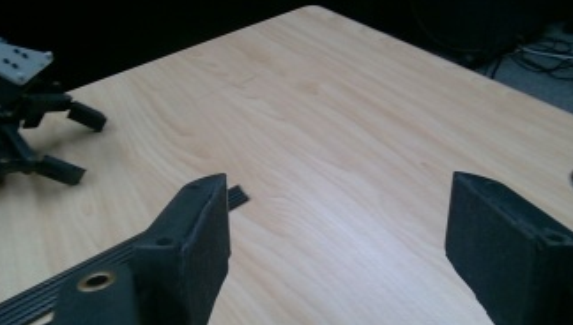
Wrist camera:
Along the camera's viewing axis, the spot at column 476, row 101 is 17.5 inches out.
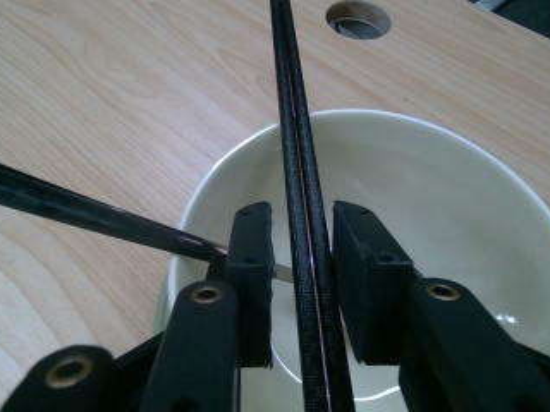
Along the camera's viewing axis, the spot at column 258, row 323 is 2.9 inches out.
